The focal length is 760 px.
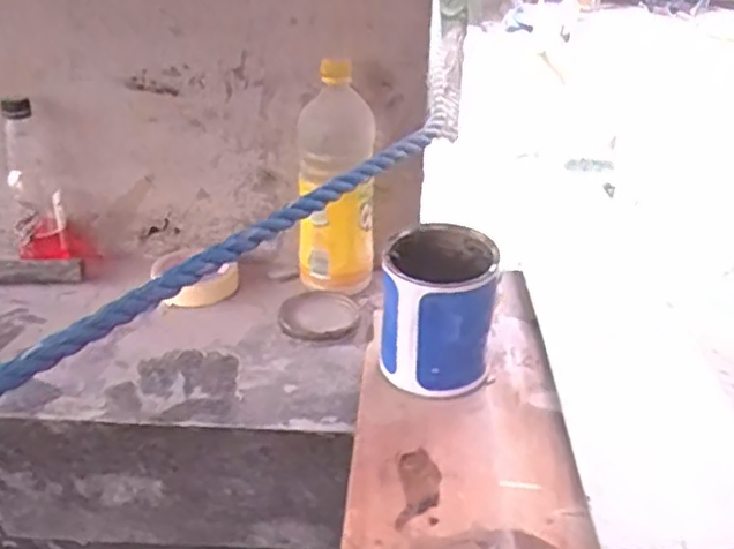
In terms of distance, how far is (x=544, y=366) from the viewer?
28.19 inches

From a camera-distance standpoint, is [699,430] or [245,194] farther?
[245,194]

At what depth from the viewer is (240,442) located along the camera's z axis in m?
0.672

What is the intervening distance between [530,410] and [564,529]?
145 mm

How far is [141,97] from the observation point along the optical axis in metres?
0.851

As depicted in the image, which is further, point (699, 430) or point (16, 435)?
point (16, 435)

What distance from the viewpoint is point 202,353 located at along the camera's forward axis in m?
0.760

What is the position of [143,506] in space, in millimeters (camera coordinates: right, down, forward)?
(-212, 221, 717)

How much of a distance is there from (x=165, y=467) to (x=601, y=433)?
0.384 m

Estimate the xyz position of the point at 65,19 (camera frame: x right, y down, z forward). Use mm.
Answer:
(-325, -276, 814)

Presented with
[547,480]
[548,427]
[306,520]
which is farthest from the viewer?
[306,520]

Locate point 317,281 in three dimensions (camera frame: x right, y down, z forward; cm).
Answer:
(-5.7, 0.9, 87.2)

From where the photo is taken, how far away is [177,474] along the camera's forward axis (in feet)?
2.271

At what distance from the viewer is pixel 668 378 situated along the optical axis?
69.0 centimetres

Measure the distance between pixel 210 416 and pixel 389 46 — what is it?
43.1 cm

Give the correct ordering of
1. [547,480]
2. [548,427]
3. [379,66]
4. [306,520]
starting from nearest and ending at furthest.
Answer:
[547,480] → [548,427] → [306,520] → [379,66]

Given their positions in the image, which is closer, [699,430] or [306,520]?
[699,430]

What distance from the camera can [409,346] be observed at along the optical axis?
64.4 cm

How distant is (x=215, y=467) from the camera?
26.98 inches

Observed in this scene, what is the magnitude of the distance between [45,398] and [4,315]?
6.36 inches

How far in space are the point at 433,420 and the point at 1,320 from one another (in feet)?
1.579

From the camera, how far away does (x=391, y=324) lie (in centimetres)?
65.4

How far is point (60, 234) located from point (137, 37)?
0.828 feet
